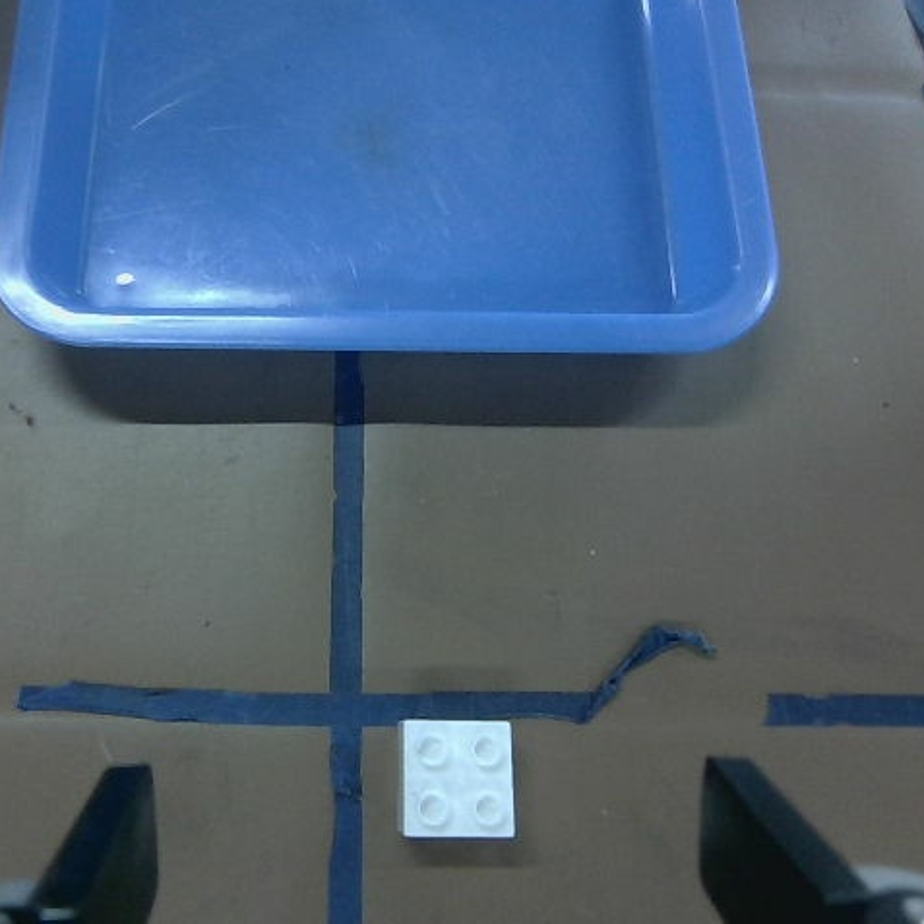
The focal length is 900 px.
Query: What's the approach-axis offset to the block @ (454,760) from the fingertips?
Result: 9.9cm.
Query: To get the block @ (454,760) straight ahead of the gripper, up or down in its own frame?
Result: Down.
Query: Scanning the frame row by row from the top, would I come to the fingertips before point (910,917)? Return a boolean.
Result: True.
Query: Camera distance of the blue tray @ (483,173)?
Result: 34.6cm.
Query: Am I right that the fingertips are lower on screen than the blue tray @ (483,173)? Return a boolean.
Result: True.
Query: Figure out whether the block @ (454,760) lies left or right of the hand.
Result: Right.
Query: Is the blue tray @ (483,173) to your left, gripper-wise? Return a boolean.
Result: False
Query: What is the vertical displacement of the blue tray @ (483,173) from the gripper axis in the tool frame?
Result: Up by 15.1cm.
